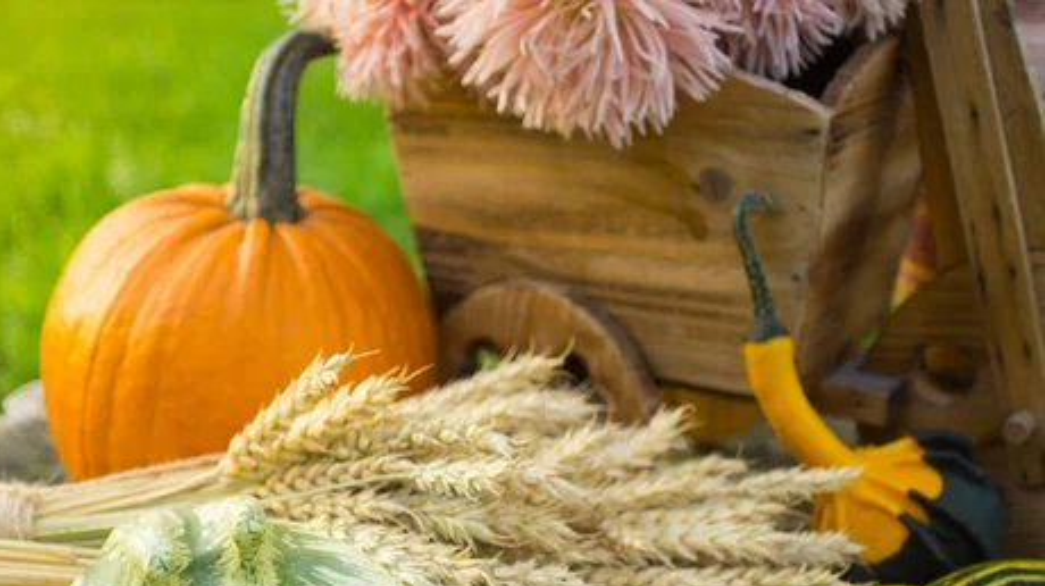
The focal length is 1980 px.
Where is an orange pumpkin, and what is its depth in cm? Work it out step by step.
Location: (219, 296)
Endpoints: (55, 441), (346, 205)
Size in pixels = sqrt((346 - 55)^2 + (441 - 205)^2) = 375 px
Physical size: about 17.0 cm
Distance from the camera = focal length * physical size / size in pixels = 1980 * 17.0 / 375 = 89.8 cm
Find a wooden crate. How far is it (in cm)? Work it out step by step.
Location: (680, 214)
Endpoints: (412, 214), (912, 210)
Size in pixels = sqrt((912 - 412)^2 + (214 - 210)^2) = 500 px
Physical size: about 22.1 cm
Distance from the camera = focal length * physical size / size in pixels = 1980 * 22.1 / 500 = 87.5 cm
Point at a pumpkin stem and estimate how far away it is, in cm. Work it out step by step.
Location: (273, 130)
Endpoints: (255, 219), (291, 32)
Size in pixels = sqrt((291 - 255)^2 + (219 - 32)^2) = 190 px
Physical size: about 8.8 cm
Distance from the camera = focal length * physical size / size in pixels = 1980 * 8.8 / 190 = 91.7 cm
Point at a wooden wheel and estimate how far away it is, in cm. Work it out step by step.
Location: (550, 335)
Endpoints: (450, 310), (655, 382)
Size in pixels = sqrt((655 - 450)^2 + (382 - 310)^2) = 217 px
Physical size: about 10.0 cm
Distance from the camera = focal length * physical size / size in pixels = 1980 * 10.0 / 217 = 91.2 cm
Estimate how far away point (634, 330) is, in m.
0.900
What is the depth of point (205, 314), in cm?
88.1
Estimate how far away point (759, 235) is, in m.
0.840
